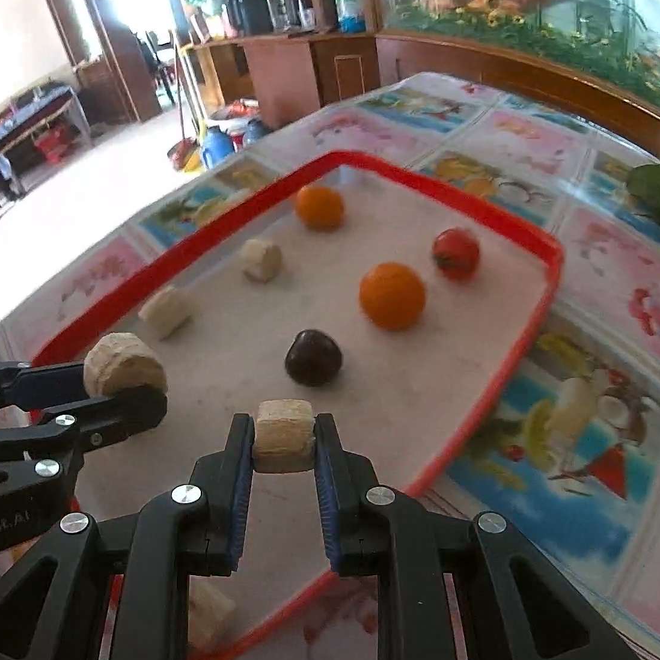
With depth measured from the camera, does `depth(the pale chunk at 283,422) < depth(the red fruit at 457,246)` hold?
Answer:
yes
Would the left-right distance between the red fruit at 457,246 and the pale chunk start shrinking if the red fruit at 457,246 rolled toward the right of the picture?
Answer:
no
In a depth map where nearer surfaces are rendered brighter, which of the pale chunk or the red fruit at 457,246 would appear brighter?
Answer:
the pale chunk
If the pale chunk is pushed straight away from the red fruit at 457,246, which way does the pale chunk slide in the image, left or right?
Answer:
left
